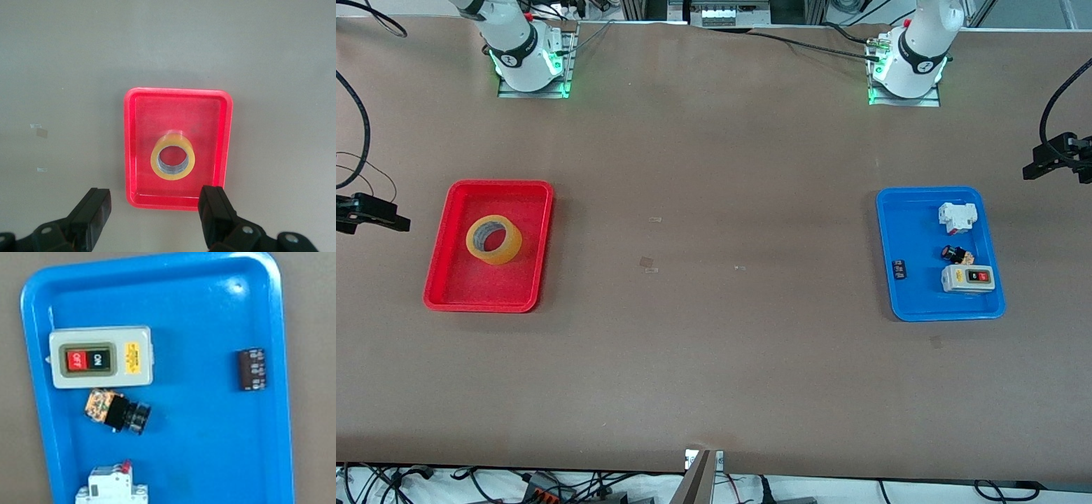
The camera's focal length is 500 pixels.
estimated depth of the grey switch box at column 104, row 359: 0.499 m
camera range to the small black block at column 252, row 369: 0.528 m
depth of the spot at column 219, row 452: 0.567 m
